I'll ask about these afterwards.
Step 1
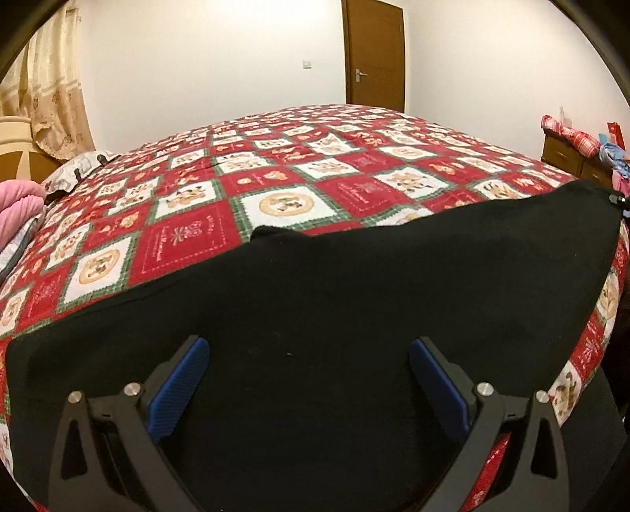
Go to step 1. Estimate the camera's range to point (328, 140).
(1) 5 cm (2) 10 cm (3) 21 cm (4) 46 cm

(4)

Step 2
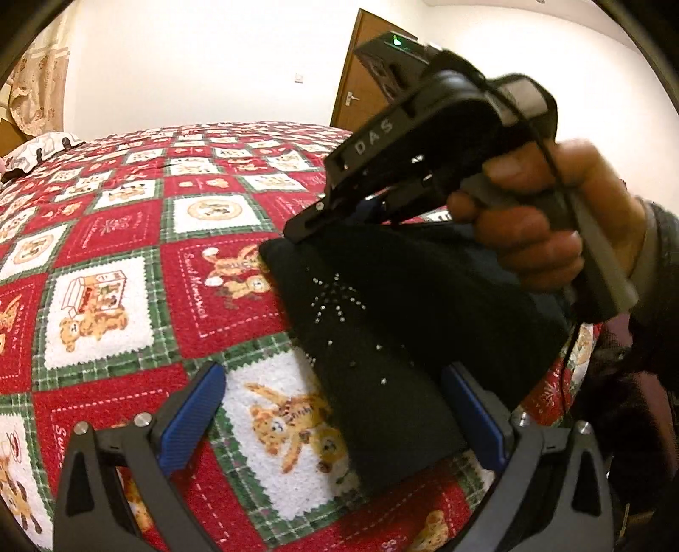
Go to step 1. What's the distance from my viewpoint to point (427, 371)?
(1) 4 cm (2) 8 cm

(2)

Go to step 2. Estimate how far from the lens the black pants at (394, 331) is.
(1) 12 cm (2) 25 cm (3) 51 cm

(1)

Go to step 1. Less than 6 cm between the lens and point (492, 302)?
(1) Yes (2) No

(2)

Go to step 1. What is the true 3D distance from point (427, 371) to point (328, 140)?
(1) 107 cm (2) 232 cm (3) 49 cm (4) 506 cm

(3)

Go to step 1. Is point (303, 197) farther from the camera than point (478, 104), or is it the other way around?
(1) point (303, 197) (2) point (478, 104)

(2)

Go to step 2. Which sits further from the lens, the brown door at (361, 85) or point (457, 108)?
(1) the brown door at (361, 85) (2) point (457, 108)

(1)

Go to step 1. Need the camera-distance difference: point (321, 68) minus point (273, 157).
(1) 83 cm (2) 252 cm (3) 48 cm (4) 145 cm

(4)

